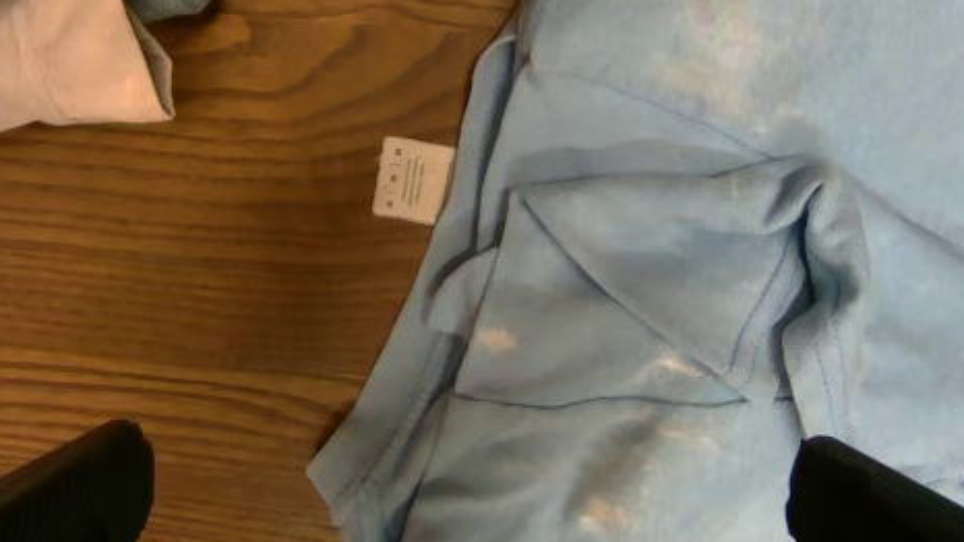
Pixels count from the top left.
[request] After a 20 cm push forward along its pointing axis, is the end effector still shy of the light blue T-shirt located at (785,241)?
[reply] No
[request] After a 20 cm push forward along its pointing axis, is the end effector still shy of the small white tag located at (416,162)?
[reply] No
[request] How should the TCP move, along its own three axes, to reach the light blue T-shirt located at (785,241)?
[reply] You'd move 9.4 cm to the right, 2.2 cm down and 10.9 cm forward.
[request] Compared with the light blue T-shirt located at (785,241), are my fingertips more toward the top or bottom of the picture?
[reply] The fingertips are nearer the bottom of the picture than the light blue T-shirt located at (785,241).
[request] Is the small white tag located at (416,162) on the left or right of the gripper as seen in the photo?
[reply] Left, that's it.
